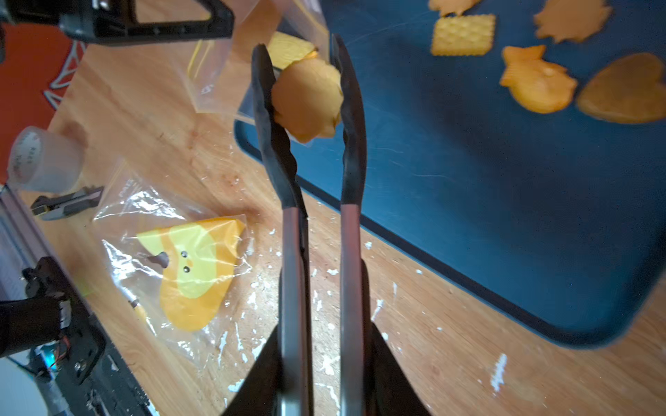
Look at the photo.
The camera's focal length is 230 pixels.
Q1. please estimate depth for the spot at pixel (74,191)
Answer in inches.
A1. 15.2 inches.

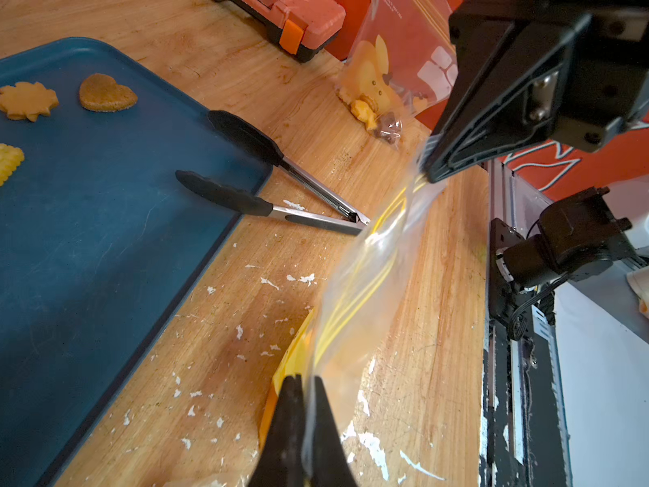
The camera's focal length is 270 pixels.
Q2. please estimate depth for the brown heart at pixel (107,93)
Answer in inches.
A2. 10.7 inches.

